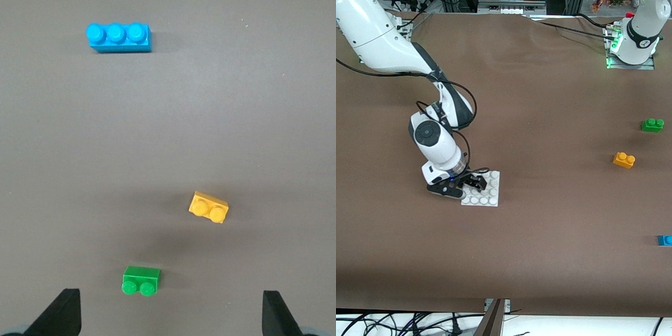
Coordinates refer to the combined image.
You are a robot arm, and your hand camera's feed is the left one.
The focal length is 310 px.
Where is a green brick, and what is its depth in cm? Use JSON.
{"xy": [141, 280], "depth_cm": 54.8}
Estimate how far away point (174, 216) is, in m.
0.566
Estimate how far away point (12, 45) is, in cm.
51.8
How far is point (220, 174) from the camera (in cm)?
55.3
